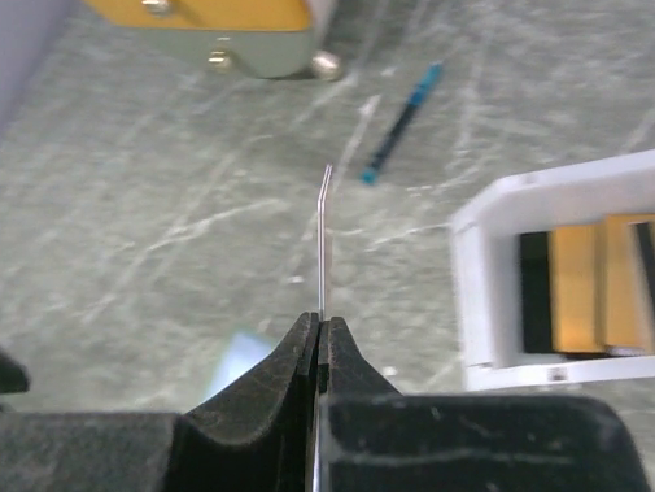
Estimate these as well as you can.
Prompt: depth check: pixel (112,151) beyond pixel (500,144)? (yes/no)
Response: yes

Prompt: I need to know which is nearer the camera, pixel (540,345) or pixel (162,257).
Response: pixel (540,345)

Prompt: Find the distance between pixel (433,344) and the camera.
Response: 367 millimetres

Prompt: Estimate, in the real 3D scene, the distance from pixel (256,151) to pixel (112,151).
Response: 199 millimetres

